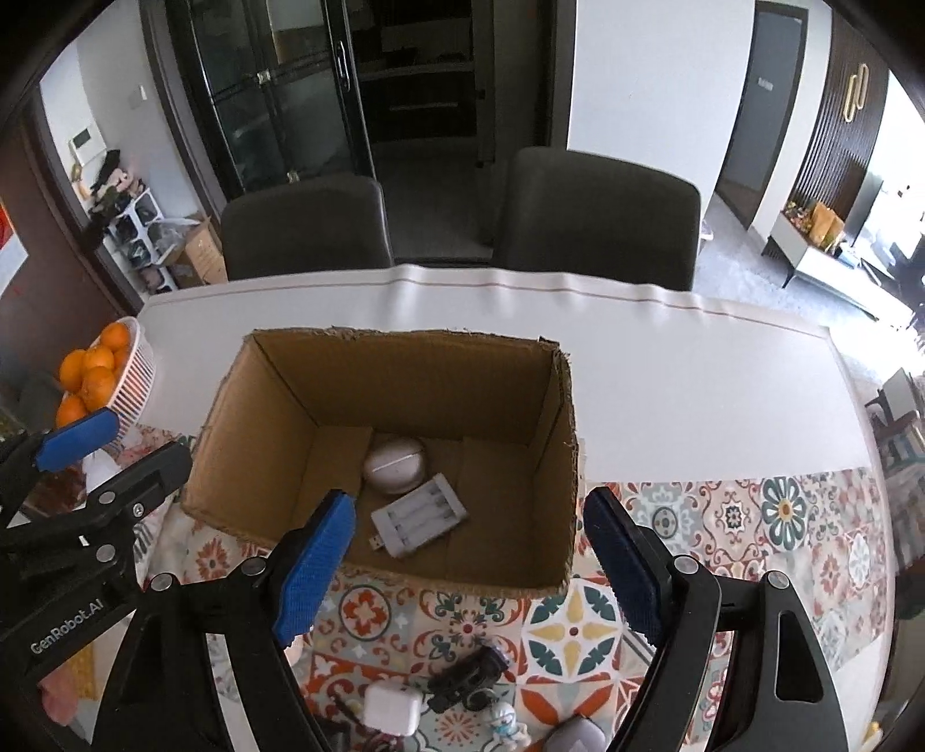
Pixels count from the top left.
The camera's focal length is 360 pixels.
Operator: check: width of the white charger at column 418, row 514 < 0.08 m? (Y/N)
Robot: Y
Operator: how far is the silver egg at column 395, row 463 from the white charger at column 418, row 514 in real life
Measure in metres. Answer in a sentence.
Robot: The white charger at column 418, row 514 and the silver egg at column 395, row 463 are 0.050 m apart.
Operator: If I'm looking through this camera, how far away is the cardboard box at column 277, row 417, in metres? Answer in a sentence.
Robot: The camera is separated from the cardboard box at column 277, row 417 by 0.281 m.
